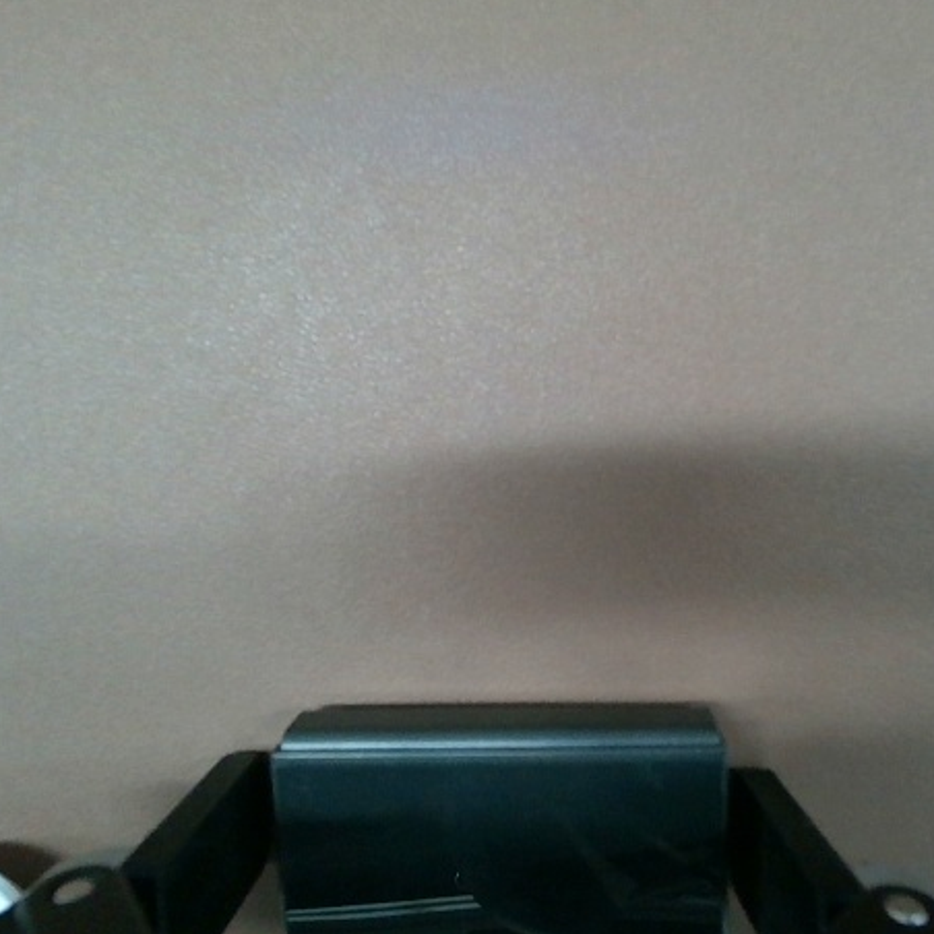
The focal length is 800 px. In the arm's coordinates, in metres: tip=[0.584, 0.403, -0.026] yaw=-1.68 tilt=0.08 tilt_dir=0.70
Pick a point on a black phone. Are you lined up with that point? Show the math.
Black phone: at (505, 833)
Going straight down, the gripper lands at: (508, 775)
Gap right in the image ≈ 0.005 m
Gap up in the image ≈ 0.009 m (measured in the arm's xy plane; from this camera angle, the point appears below the landing spot)
Image right, in the arm's axes = (cos(yaw), sin(yaw)) = (cos(-1.68), sin(-1.68)) = (-0.109, -0.994)
Image up, in the arm's axes = (-sin(yaw), cos(yaw)) = (0.994, -0.109)
Move = gap right × image right + gap up × image up = 0.005 × (-0.109, -0.994) + 0.009 × (0.994, -0.109) = (0.008, -0.006) m
Goal = tip + move = (0.584, 0.403) + (0.008, -0.006) = (0.592, 0.397) m
Distance to move = √(0.008² + (-0.006)²) = 0.010 m
Lined up (within 0.02 m)? 0.010 < 0.02, so yes
